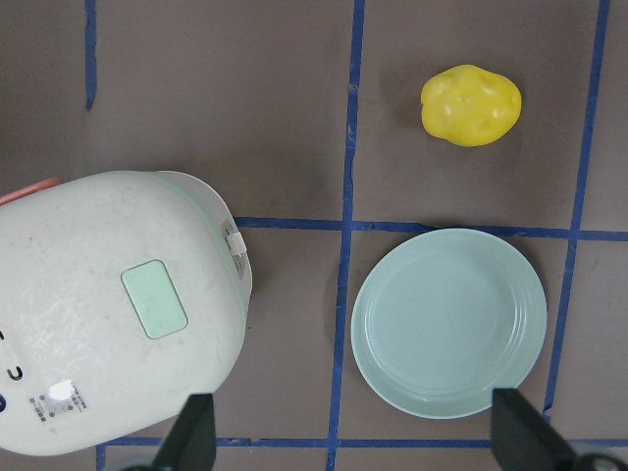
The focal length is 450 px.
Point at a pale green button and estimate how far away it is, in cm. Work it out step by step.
Position in the image: (147, 282)
Endpoints: (140, 265), (169, 332)
Size in the image = sqrt((169 - 140)^2 + (332 - 265)^2) = 73 px
Real size: about 4.4 cm
Depth = focal length * real size / size in the image = 450 * 4.4 / 73 = 27.1 cm
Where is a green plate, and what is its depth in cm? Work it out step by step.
Position in the image: (449, 319)
Endpoints: (367, 382), (529, 264)
Size in the image = sqrt((529 - 367)^2 + (382 - 264)^2) = 200 px
Real size: about 20.2 cm
Depth = focal length * real size / size in the image = 450 * 20.2 / 200 = 45.5 cm
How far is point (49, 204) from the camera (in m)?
0.260
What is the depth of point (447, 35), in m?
0.431
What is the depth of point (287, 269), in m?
0.460
